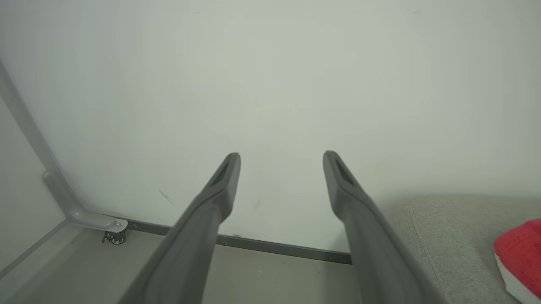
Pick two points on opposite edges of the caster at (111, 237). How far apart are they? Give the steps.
True size ≈ 7.3 cm
Opposite edges: (102, 238), (125, 237)
Size in pixels = √((125 - 102)² + (238 - 237)²) = 23 px
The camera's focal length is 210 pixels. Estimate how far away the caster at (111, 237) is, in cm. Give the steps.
Distance = focal length · true size / size in pixels = 210 · 7.3 / 23 = 66.7 cm
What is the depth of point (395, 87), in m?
0.326
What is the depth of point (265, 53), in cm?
33.8
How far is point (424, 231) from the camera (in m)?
0.296
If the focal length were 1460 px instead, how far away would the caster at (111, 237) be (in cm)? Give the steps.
Distance = focal length · true size / size in pixels = 1460 · 7.3 / 23 = 463.4 cm
